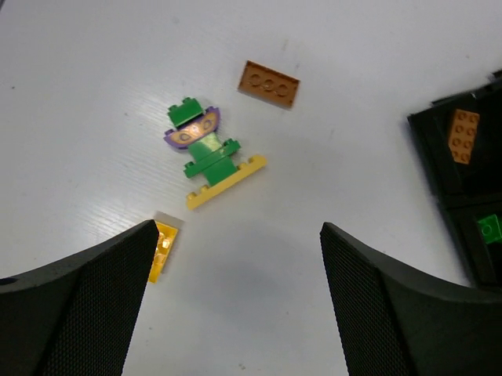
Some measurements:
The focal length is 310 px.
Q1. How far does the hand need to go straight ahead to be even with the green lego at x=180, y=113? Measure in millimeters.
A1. 166 millimeters

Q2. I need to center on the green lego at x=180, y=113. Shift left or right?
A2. Left

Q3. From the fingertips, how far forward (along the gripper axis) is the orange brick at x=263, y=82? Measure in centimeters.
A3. 22.6 centimeters

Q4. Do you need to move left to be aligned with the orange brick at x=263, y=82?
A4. No

